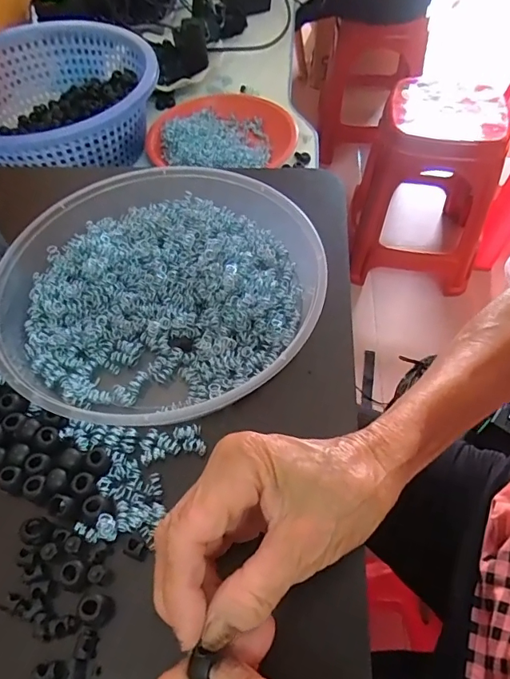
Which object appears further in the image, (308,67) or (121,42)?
(308,67)

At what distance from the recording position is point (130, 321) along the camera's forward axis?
336mm

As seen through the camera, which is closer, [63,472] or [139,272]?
[63,472]

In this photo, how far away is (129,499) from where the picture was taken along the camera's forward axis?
0.890 ft

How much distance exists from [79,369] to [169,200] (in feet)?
0.571

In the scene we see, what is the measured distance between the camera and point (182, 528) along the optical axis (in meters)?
0.197

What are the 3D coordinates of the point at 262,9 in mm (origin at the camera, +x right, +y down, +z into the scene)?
(15, -654, 921)

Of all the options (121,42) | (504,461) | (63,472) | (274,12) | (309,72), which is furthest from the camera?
(309,72)

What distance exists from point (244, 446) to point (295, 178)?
29.3 cm

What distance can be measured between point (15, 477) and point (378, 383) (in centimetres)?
100.7

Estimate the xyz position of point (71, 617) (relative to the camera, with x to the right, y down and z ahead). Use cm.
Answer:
(-9.4, 14.3, 24.0)

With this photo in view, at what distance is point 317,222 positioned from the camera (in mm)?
393

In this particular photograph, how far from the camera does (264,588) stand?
0.190m

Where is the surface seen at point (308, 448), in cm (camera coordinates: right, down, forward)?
(2.5, 5.2, 22.0)

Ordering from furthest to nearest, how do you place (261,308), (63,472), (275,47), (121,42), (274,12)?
(274,12), (275,47), (121,42), (261,308), (63,472)

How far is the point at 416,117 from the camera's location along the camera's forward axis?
103.3 centimetres

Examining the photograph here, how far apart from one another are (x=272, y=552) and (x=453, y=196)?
59.41 inches

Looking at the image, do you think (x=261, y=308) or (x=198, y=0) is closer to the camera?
(x=261, y=308)

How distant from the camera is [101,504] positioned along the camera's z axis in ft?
0.875

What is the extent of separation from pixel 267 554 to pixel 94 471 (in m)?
0.129

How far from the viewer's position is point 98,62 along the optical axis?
678 mm

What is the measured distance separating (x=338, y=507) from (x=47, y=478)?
0.174 metres

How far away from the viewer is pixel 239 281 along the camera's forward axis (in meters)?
0.336
